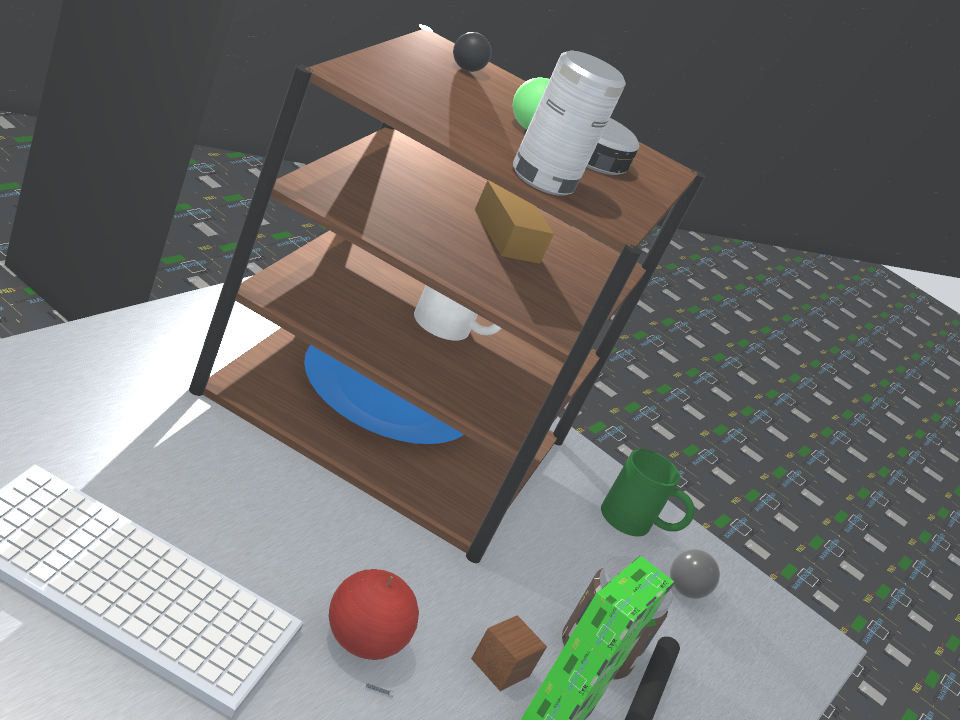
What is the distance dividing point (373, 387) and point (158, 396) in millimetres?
271

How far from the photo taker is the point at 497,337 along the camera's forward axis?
146.0 centimetres

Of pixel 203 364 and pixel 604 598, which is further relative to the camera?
pixel 203 364

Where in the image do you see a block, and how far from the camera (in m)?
(513,224), 1.318 m

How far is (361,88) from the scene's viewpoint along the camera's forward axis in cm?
120.8

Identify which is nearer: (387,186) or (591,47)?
(387,186)

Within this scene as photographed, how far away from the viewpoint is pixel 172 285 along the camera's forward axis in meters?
3.129

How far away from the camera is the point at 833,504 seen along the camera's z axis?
352.4 centimetres

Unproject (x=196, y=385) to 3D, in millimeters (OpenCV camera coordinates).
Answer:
(-316, 28, 1373)

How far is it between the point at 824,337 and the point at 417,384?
3.488m

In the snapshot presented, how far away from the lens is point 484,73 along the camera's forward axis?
4.583ft

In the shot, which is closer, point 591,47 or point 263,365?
point 263,365

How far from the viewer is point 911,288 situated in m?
5.376

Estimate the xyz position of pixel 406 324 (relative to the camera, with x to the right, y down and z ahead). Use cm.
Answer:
(-8.4, -4.0, 140.3)

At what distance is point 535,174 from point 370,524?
0.418m

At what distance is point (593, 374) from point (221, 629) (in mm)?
615

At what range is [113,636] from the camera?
1044 millimetres

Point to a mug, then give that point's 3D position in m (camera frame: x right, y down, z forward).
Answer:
(644, 495), at (0.194, 0.160, 1.453)

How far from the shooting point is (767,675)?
1.364 meters
